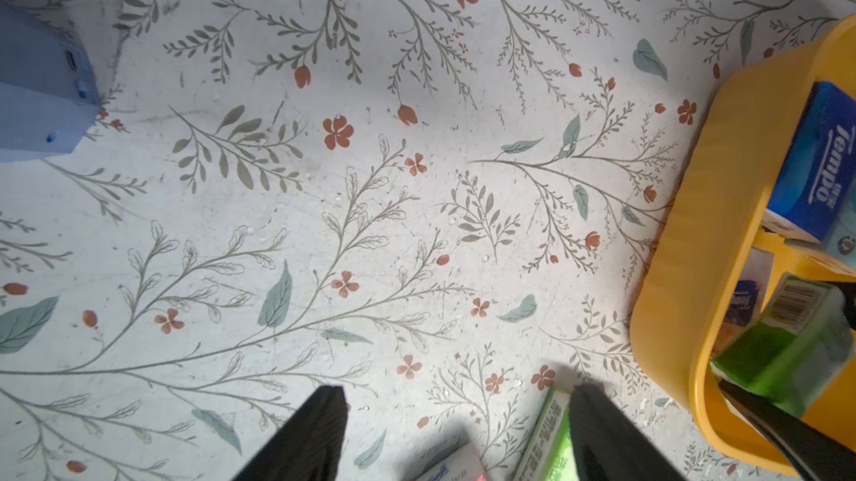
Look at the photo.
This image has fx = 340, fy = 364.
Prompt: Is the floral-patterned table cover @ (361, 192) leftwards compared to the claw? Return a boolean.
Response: True

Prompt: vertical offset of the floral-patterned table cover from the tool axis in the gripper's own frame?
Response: 0.012 m up.

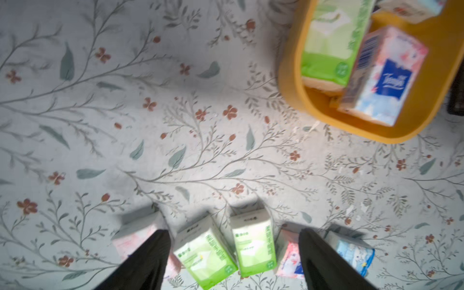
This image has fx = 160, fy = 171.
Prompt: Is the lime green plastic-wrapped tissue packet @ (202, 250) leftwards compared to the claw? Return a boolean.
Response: True

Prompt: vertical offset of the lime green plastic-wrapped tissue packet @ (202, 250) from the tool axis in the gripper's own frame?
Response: 0.105 m down.

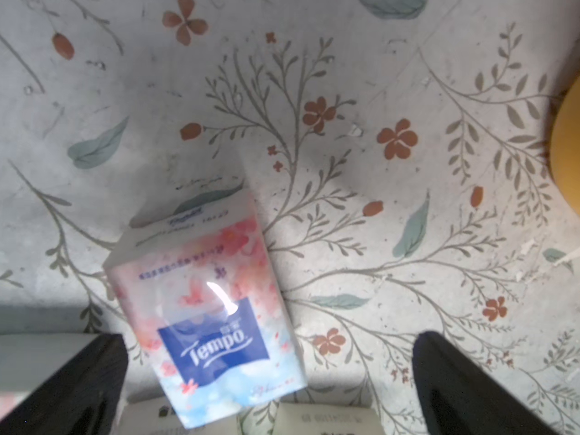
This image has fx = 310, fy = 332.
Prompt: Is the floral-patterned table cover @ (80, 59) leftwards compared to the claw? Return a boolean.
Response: True

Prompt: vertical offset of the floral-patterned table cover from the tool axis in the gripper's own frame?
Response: 0.073 m up.

